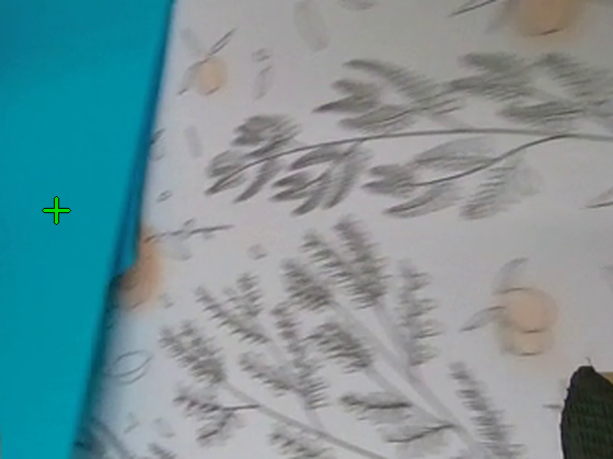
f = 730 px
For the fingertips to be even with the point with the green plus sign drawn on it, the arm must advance thirteen centimetres.
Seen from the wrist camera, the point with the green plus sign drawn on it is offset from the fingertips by seven centimetres to the left.
